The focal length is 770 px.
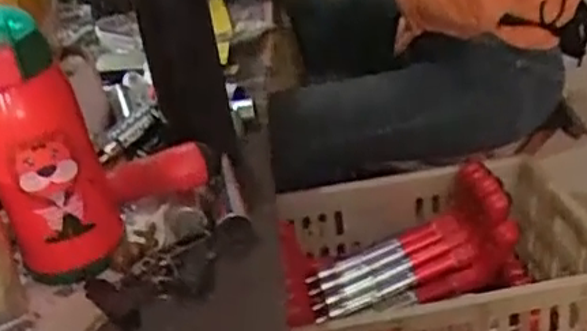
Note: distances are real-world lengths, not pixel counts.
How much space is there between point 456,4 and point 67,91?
35.22 inches

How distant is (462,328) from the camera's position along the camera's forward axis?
981mm

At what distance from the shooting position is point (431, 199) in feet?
4.30

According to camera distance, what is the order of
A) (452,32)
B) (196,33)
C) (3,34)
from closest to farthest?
1. (3,34)
2. (196,33)
3. (452,32)

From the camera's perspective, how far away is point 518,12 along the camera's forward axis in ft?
4.30

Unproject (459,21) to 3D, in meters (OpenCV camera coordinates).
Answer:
(0.288, -0.250, 1.342)

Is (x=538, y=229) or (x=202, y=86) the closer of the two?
(x=202, y=86)

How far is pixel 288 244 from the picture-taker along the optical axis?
1220mm

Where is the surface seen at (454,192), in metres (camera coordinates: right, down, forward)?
(0.269, 0.046, 1.294)

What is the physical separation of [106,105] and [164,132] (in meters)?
0.09

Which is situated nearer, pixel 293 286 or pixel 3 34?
pixel 3 34

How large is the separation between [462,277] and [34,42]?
83.7 centimetres

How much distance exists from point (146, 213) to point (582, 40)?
1111 millimetres

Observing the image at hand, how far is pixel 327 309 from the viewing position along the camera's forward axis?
3.864ft

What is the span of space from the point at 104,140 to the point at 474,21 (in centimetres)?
81.5

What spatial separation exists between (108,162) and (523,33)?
0.87 m

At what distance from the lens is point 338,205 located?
1.28 metres

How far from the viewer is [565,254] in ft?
3.85

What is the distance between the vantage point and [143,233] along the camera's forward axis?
2.015 feet

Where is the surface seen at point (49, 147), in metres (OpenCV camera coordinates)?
(-0.174, -0.013, 0.543)

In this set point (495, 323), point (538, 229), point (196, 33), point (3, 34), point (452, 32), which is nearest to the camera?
point (3, 34)

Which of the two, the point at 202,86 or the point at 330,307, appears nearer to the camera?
the point at 202,86

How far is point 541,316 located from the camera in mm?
995
